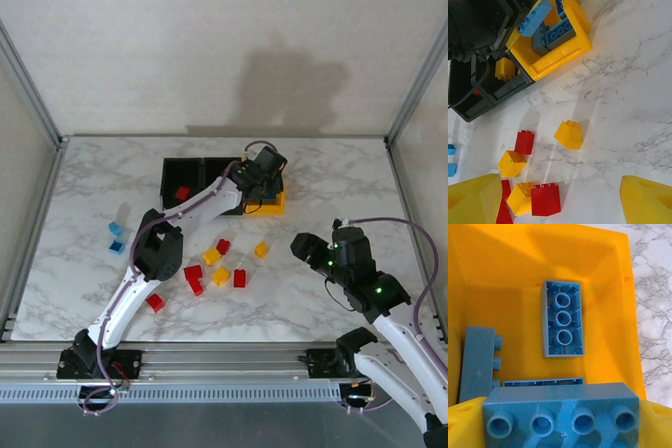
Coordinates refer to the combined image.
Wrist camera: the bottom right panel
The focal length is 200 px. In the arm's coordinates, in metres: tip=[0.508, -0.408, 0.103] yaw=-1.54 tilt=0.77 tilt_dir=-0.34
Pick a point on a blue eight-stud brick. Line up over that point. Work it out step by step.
Blue eight-stud brick: at (561, 426)
Spot straight below the gripper: (562, 410)
Error right in the picture ~ -0.005 m
Error up in the picture ~ -0.005 m
Picture right, in the arm's axes = (cos(yaw), sin(yaw)) = (cos(-1.54), sin(-1.54)) = (0.031, -1.000)
Picture up, in the arm's axes = (-sin(yaw), cos(yaw)) = (1.000, 0.031)
Move = error right * picture right + error up * picture up = -0.005 * (0.031, -1.000) + (-0.005) * (1.000, 0.031) = (-0.005, 0.005) m
Goal = tip + move = (0.508, -0.408) + (-0.005, 0.005) = (0.503, -0.403) m
Length of the move = sqrt((-0.005)**2 + 0.005**2) = 0.007 m
Lined up before the move (within 0.02 m)? 0.007 < 0.02, so yes
